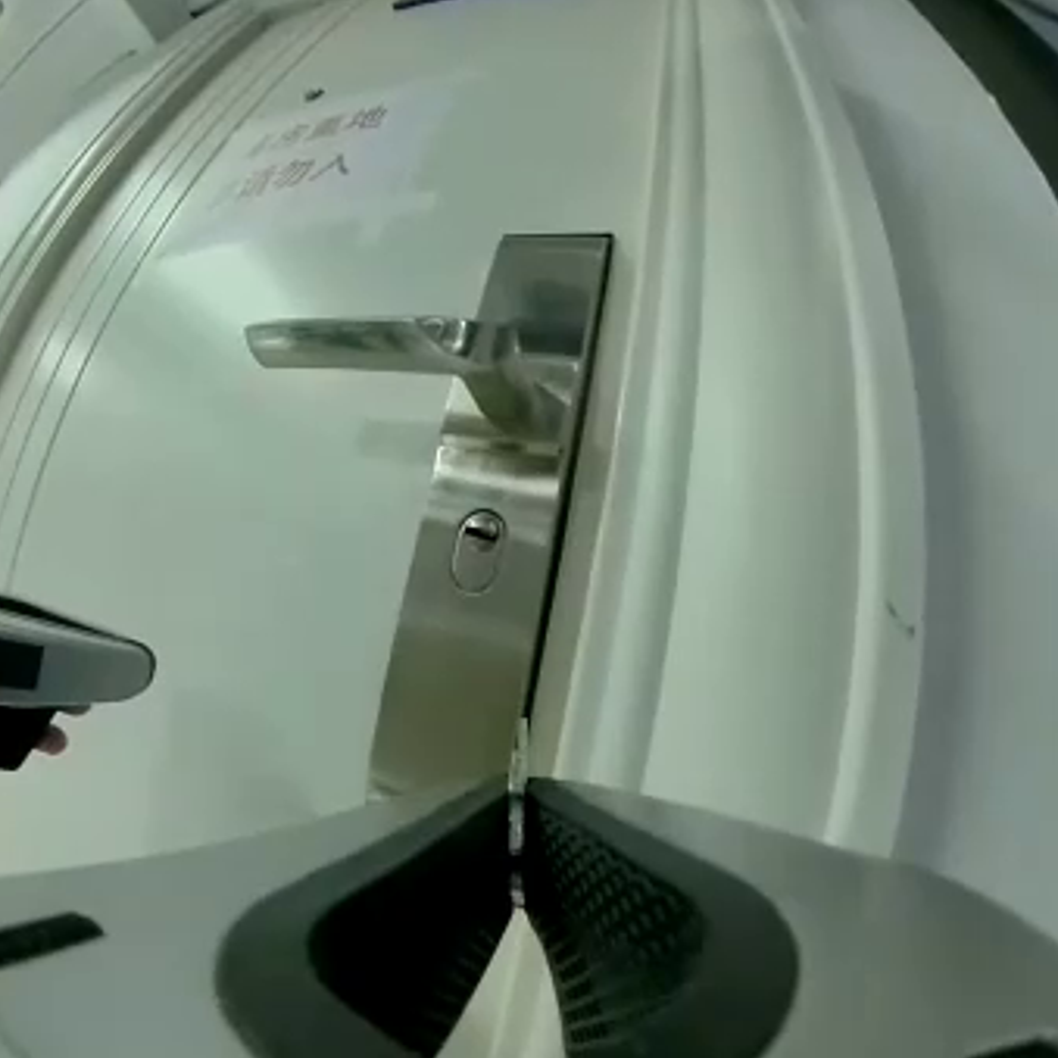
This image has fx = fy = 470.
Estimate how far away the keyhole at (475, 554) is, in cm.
22.4
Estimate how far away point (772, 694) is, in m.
0.149
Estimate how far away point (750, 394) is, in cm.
17.7
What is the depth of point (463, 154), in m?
0.308
